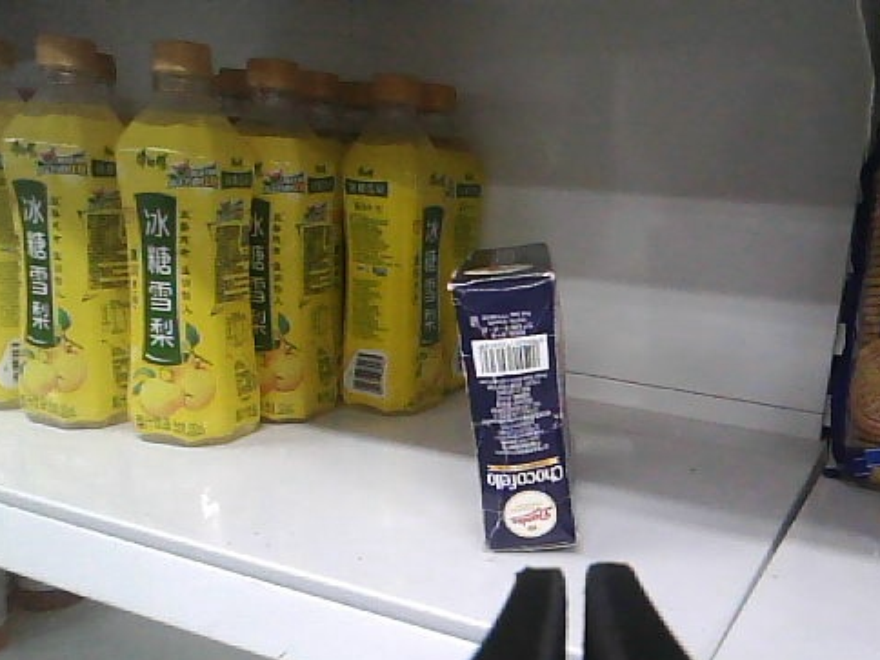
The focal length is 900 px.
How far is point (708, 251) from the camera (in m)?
0.622
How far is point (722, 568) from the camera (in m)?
0.398
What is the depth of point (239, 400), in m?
0.515
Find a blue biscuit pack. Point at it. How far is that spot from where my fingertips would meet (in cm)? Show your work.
Where the fingertips would meet: pixel (571, 635), depth ≈ 12.0 cm
Blue biscuit pack: pixel (504, 290), depth ≈ 36.3 cm
Ahead = object depth - fingertip depth = 36.3 - 12.0 = 24.3 cm
Right of the fingertips ≈ -2.7 cm
Down from the fingertips ≈ -8.0 cm
Distance = sqrt(ahead^2 + right^2 + down^2) = sqrt(24.3^2 + (-2.7)^2 + (-8.0)^2) = 25.7 cm
